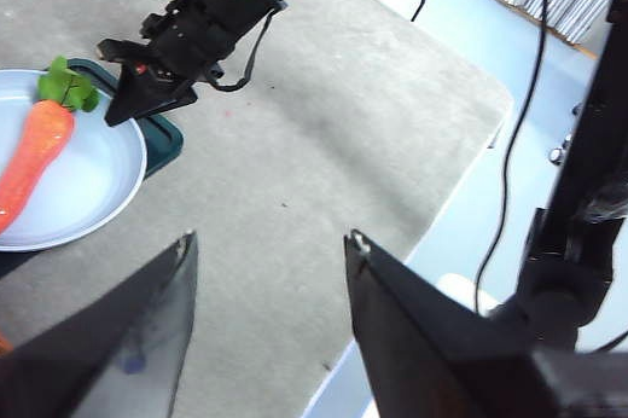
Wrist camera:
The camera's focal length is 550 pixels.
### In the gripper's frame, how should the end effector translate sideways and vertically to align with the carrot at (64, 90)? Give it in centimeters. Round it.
left: 20 centimeters, down: 7 centimeters

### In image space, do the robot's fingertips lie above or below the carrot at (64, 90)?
below

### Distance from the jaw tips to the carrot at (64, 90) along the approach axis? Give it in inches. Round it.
15 inches

